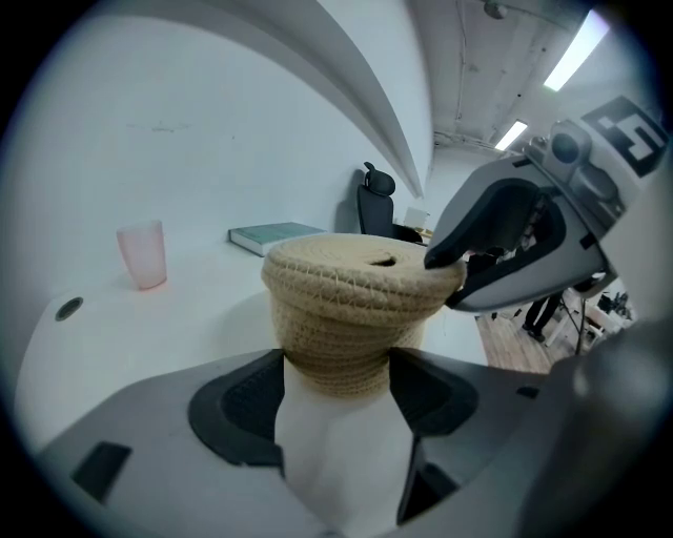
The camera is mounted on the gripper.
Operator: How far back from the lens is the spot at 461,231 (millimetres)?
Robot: 82 millimetres.
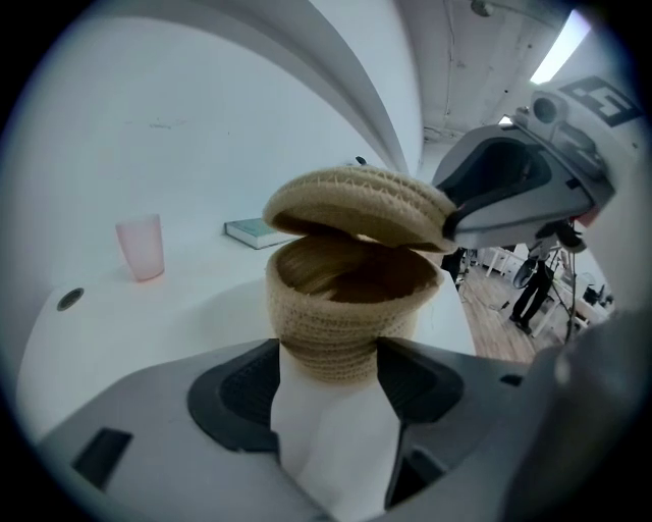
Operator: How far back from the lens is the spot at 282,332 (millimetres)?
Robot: 105 millimetres.
